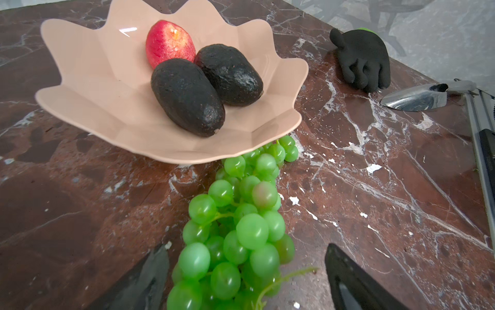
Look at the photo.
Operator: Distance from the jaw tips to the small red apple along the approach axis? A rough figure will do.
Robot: 16 centimetres
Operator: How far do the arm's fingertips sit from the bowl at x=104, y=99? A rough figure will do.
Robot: 18 centimetres
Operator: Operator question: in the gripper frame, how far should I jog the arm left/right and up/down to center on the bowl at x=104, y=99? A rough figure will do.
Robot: 13 centimetres left and 6 centimetres up
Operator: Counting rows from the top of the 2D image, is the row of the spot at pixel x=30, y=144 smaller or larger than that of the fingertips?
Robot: smaller
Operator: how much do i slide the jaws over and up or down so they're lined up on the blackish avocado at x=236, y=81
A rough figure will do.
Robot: 1 centimetre left and 7 centimetres up
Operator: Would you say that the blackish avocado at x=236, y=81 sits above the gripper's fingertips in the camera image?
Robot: yes
